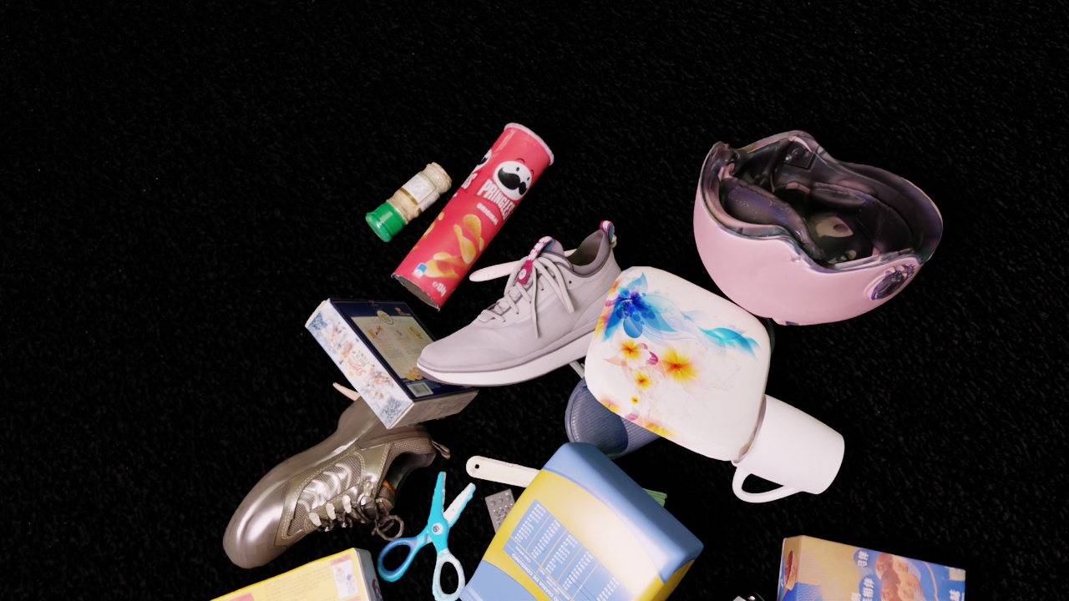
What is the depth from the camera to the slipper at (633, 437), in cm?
81.2
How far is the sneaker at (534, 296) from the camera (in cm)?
79.9
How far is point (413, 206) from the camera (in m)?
0.910
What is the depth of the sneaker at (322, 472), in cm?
78.5
